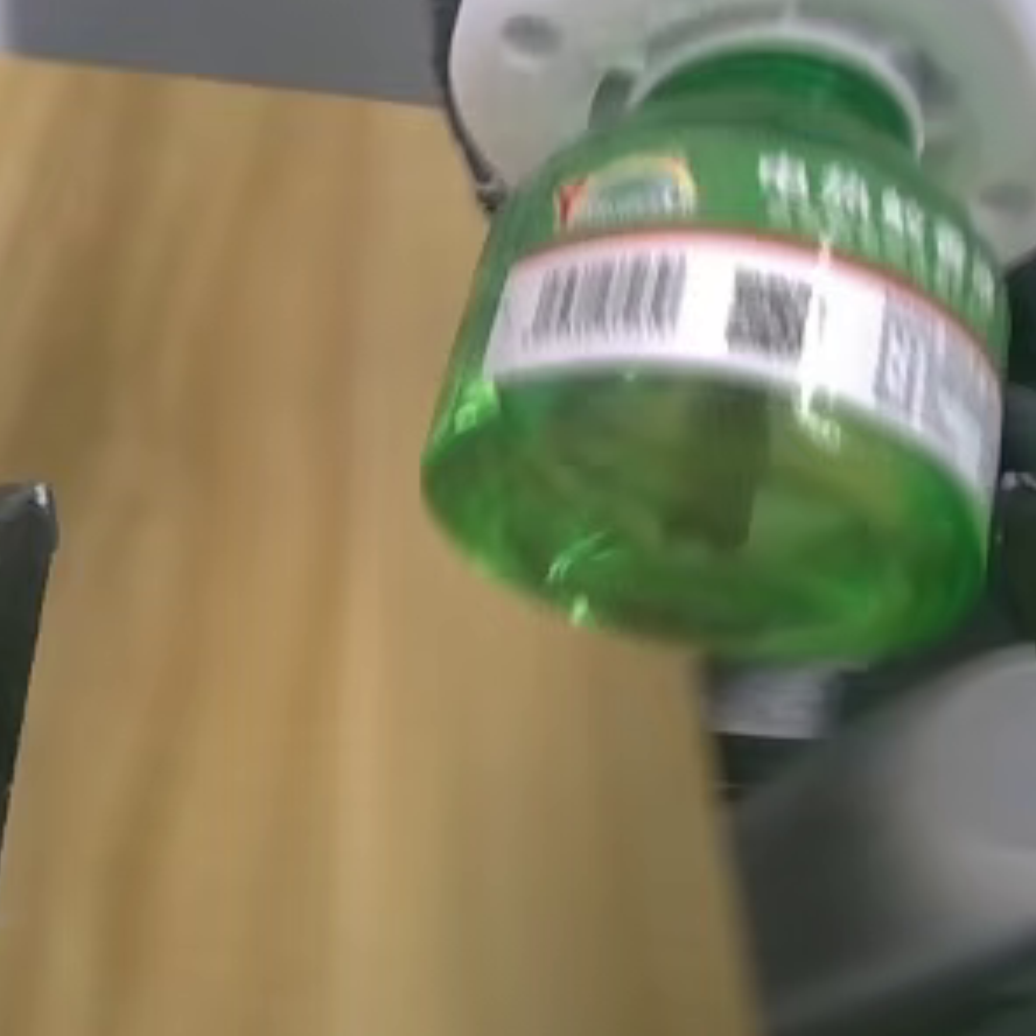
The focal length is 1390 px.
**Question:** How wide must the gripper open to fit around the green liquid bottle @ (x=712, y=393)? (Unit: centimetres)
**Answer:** 3.8 cm

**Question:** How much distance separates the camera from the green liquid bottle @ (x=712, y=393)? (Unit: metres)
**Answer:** 0.089 m

